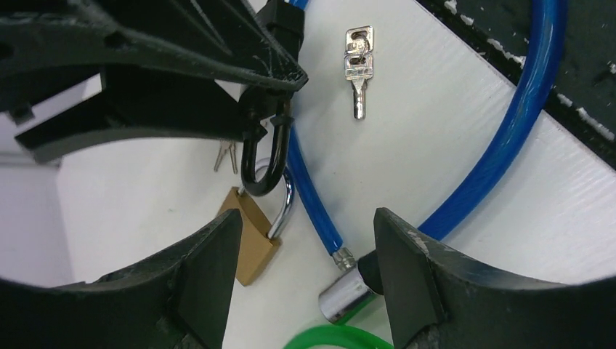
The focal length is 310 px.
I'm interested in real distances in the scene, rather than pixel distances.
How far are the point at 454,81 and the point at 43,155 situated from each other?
0.212m

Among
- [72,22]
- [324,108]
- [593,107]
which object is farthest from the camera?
[324,108]

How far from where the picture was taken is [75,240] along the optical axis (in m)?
0.619

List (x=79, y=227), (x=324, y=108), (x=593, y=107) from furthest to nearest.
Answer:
(x=79, y=227), (x=324, y=108), (x=593, y=107)

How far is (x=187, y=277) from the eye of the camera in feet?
0.269

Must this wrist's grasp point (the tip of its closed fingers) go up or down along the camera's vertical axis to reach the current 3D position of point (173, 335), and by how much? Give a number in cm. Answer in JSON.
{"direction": "down", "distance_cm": 1.9}

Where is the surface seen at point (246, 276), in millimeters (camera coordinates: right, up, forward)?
(-53, -80, 250)

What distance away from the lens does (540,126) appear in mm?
141

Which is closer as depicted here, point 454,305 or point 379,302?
point 454,305

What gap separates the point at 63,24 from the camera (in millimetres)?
100

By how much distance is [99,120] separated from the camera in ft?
0.525

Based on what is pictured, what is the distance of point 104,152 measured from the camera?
20.30 inches

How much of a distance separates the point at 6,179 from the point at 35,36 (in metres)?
0.801

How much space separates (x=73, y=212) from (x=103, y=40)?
67.5 centimetres

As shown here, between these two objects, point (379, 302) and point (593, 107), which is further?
point (379, 302)

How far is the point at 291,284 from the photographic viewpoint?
0.779 feet

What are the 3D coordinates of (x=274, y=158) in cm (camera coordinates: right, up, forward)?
(-2.0, 0.9, 16.3)

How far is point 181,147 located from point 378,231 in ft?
0.918

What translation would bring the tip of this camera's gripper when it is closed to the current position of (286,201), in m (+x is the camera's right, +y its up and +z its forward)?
(-0.017, 0.000, 0.081)

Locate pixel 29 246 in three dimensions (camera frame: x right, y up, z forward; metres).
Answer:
(-0.557, -0.138, 0.611)

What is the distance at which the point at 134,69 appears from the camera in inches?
6.97

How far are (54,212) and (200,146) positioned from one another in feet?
1.913

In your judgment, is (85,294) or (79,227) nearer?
(85,294)

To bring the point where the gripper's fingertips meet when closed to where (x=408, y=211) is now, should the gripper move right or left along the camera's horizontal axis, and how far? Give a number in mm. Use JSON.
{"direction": "right", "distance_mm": 57}

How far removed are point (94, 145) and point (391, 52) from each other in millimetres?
177

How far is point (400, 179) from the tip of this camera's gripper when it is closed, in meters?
0.065

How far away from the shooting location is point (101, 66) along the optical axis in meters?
0.162
